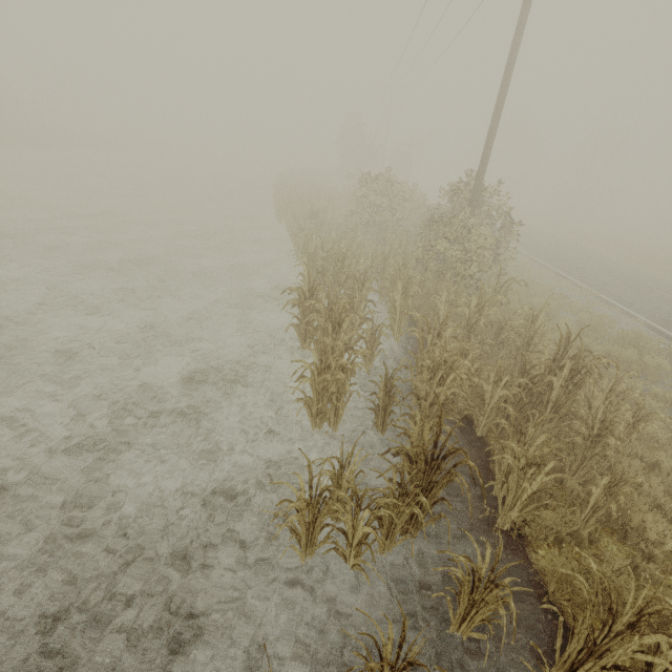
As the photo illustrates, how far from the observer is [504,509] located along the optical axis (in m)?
4.22

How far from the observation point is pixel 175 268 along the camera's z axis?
11219 mm

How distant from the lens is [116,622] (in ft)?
10.3

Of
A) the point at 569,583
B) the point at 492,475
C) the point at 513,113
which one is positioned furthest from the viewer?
the point at 513,113

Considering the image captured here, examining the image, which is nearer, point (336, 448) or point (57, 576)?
point (57, 576)

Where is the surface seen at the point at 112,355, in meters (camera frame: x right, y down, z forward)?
(-4.40, 0.38, 6.62)

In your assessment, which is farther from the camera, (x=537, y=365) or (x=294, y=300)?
(x=294, y=300)

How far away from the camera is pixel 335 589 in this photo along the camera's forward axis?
141 inches

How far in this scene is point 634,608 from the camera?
2.52 metres

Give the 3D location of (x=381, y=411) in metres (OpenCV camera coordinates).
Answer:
(0.72, 1.19, 5.33)

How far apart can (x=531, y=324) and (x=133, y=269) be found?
11.2 metres

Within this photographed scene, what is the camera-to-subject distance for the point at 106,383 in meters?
5.90

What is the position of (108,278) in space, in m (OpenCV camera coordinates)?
(-6.58, -1.66, 9.73)

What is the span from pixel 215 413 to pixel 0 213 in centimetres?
1591

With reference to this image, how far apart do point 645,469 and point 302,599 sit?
5.81 m

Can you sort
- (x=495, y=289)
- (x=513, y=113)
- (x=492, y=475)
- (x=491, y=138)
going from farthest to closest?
(x=513, y=113), (x=491, y=138), (x=495, y=289), (x=492, y=475)

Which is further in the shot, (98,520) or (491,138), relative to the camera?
(491,138)

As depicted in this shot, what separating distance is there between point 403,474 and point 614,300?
1431 cm

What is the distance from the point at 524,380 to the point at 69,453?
6.60m

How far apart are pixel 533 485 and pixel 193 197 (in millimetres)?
26134

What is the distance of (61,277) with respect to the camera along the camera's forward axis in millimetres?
9344

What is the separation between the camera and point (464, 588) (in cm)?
295
